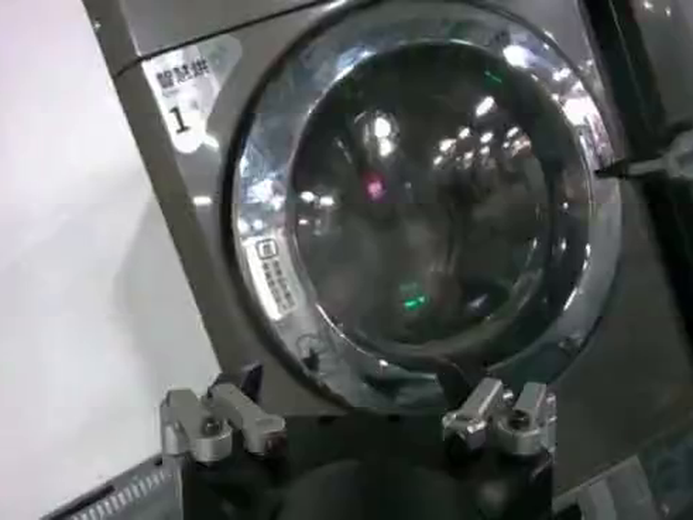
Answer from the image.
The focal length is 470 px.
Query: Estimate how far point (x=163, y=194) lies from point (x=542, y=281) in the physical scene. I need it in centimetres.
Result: 55.2 cm
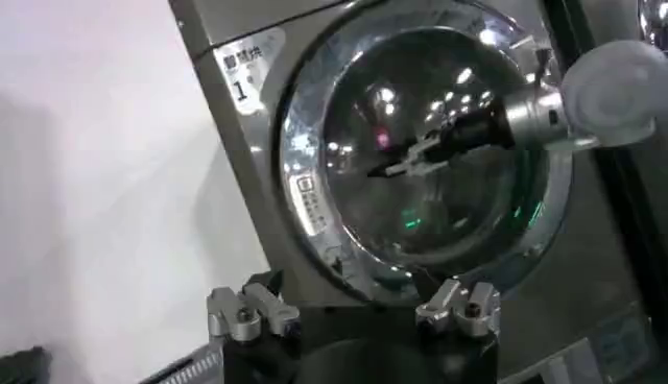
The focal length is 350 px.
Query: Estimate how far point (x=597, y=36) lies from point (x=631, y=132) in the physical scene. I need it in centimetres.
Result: 45.9 cm
